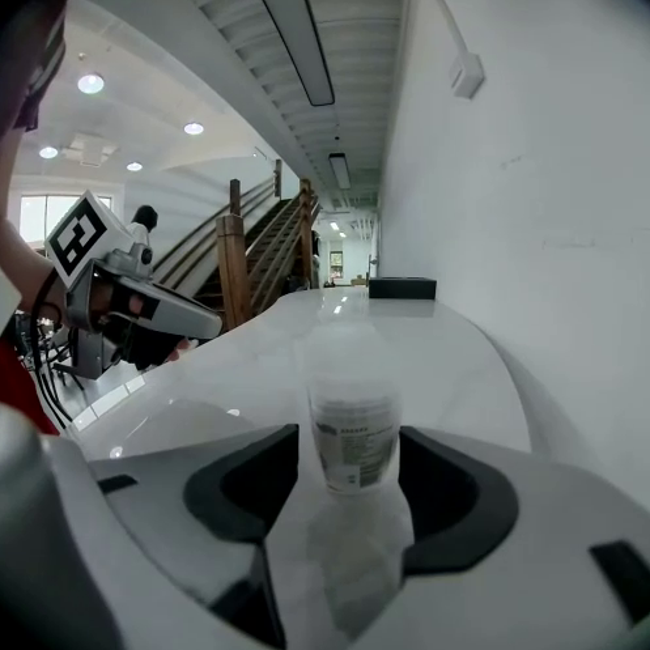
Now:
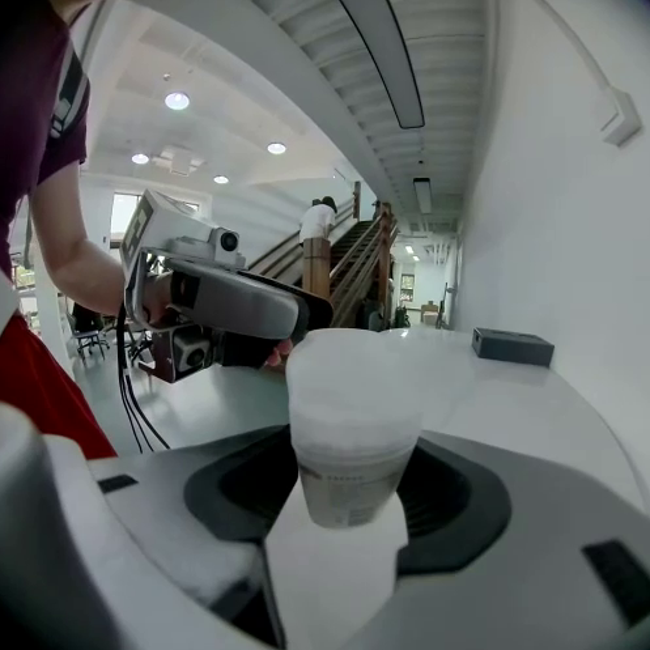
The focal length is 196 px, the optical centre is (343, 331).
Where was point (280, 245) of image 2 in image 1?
[197, 229]
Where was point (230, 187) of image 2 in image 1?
[144, 174]
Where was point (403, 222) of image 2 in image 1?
[325, 199]
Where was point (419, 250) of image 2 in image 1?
[344, 226]
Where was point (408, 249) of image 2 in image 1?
[333, 225]
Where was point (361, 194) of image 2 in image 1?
[282, 172]
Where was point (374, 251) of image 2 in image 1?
[294, 229]
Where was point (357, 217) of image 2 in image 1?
[279, 196]
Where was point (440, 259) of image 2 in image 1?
[365, 234]
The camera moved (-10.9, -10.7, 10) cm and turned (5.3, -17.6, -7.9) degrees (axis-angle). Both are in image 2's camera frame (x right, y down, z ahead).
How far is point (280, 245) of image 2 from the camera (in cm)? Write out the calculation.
In image 1: (197, 229)
Lens distortion: too large to triangulate
Depth by eye ≈ 276.8 cm
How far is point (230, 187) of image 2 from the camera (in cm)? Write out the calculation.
In image 1: (144, 174)
Lens distortion: too large to triangulate
Depth by eye ≈ 206.9 cm
